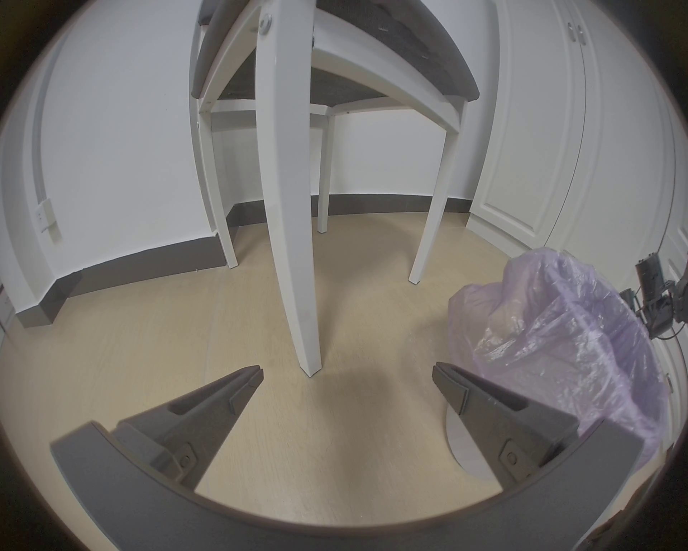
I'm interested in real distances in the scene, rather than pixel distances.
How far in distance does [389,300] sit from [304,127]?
368 millimetres

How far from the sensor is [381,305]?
1.288 feet

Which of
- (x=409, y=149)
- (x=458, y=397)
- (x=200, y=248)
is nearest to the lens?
(x=458, y=397)

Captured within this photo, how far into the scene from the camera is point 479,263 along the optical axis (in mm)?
568

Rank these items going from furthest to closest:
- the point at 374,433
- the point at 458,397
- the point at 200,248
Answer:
the point at 200,248 > the point at 374,433 > the point at 458,397

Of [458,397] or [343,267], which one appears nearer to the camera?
[458,397]

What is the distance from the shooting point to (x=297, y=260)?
0.452 ft

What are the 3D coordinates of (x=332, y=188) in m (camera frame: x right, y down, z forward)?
(-0.044, -0.369, 0.726)

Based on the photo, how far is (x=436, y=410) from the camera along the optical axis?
0.731 feet

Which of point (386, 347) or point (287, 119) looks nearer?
point (287, 119)

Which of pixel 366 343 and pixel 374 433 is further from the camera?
pixel 366 343

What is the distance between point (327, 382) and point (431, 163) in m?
1.015

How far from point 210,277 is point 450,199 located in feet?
3.954

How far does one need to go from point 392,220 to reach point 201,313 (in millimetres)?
777

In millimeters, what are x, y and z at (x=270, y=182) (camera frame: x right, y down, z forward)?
(-46, -59, 104)

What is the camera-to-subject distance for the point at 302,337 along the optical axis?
0.193 meters

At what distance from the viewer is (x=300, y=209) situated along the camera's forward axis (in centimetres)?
11.7

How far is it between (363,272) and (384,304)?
120 millimetres

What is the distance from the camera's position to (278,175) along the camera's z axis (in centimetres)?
9.8

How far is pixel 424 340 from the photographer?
0.324 m

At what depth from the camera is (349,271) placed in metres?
0.483

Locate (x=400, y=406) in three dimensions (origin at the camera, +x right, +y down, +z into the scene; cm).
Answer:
(8.4, 18.8, 23.0)

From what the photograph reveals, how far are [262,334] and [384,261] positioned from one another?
377 millimetres
